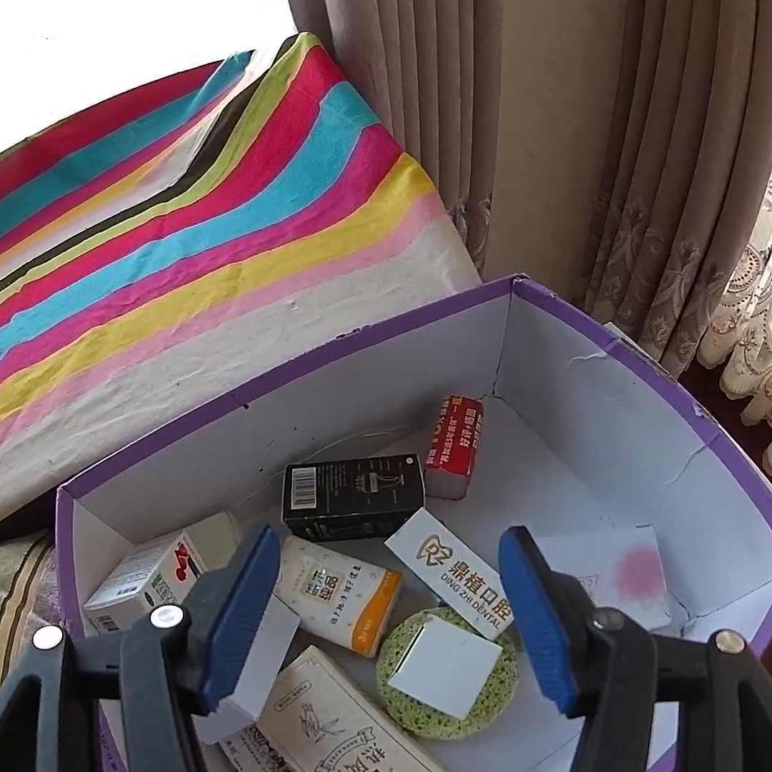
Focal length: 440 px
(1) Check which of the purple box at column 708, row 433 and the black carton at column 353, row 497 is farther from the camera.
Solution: The black carton is deeper.
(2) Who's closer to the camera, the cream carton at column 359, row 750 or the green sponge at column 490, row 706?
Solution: The cream carton, I think.
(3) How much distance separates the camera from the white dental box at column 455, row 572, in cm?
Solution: Depth: 21.5 centimeters.
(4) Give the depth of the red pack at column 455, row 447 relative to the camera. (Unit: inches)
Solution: Somewhere near 10.5 inches.
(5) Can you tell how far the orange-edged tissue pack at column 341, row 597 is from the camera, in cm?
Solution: The depth is 22.5 centimeters.
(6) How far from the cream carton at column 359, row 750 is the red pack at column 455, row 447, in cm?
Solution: approx 18.1 centimeters
